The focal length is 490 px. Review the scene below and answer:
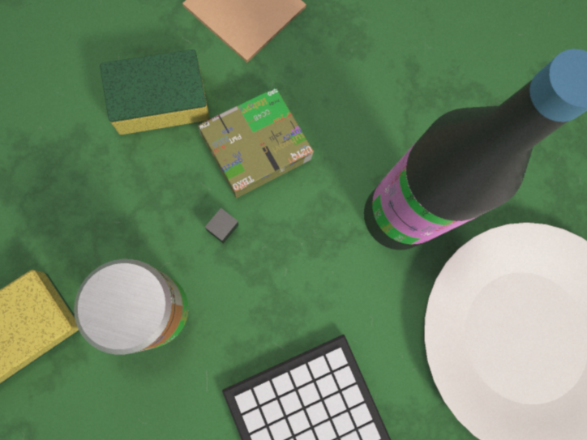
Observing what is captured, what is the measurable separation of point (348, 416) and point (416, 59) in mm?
396

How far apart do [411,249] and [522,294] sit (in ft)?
0.413

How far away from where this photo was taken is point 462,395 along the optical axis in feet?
1.567

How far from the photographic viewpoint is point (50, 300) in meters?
0.451

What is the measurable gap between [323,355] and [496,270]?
8.09 inches

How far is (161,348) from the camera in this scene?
481 mm

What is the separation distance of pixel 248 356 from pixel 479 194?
0.278 meters

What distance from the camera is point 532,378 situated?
1.634 ft

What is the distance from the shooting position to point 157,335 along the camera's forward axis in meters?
0.380

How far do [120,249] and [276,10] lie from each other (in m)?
0.315

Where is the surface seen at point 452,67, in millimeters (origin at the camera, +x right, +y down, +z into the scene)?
(184, -176, 570)

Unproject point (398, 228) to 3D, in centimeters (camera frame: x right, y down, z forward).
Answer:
(9.5, 0.7, 44.4)

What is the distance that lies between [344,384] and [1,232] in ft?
1.217

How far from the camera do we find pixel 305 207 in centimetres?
52.1

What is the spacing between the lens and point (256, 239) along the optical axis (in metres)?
0.510

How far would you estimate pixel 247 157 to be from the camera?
0.498 metres

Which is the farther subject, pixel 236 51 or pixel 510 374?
pixel 236 51

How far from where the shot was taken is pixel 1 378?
0.441 meters

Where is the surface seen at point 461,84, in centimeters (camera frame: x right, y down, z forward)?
(19.3, -15.5, 56.6)
